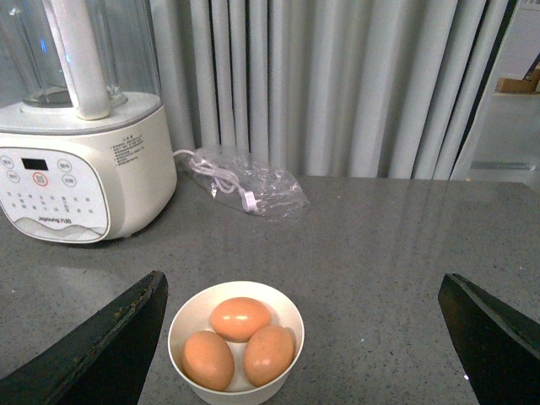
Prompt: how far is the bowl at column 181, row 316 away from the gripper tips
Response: Roughly 24 cm

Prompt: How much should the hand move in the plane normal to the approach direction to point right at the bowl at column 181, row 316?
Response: Left 9 cm / down 17 cm

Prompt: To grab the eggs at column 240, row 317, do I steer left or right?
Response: Left

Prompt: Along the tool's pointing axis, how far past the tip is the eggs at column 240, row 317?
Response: Roughly 15 cm

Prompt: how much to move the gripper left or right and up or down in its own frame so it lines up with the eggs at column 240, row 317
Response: Left 4 cm / down 18 cm

